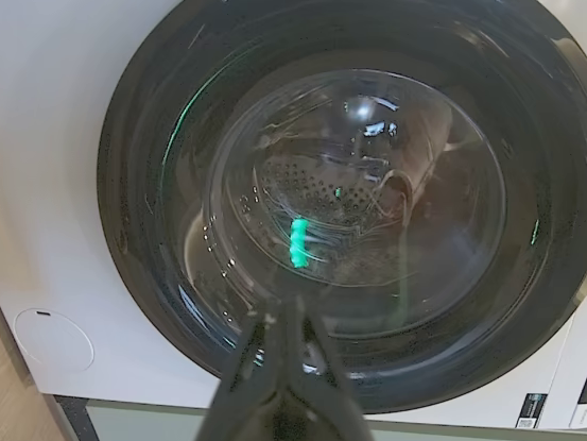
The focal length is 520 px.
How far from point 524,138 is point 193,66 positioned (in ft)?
0.952

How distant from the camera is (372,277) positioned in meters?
0.577

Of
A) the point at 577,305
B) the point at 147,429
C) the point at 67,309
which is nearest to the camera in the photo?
the point at 577,305

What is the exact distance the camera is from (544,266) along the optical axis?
50.5 centimetres

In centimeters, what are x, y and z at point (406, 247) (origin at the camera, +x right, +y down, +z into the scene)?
(12.0, 2.9, 55.3)

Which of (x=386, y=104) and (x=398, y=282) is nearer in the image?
(x=386, y=104)

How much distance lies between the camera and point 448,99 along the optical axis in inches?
17.84

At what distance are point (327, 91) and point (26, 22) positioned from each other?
277mm

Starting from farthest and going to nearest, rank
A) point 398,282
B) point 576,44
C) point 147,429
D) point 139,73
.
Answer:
point 147,429 > point 398,282 > point 139,73 > point 576,44

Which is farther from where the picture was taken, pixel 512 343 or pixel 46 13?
pixel 512 343

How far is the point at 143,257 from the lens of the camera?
54.2 cm

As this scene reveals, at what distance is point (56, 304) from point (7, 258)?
0.079 metres

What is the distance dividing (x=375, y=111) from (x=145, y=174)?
0.734 ft

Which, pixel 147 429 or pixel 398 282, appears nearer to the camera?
pixel 398 282

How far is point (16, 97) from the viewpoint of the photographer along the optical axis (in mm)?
510

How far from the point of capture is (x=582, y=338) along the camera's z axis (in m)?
0.557

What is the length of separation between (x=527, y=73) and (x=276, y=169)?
242 millimetres

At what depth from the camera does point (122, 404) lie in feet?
2.476

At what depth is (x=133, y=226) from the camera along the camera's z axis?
1.719 ft

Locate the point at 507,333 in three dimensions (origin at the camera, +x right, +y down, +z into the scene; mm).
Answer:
(229, 121, 548)

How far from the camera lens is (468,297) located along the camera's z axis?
0.558 metres

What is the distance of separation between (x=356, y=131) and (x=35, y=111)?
1.027ft

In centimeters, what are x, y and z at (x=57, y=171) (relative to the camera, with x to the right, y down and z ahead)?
(-24.5, -5.0, 54.4)
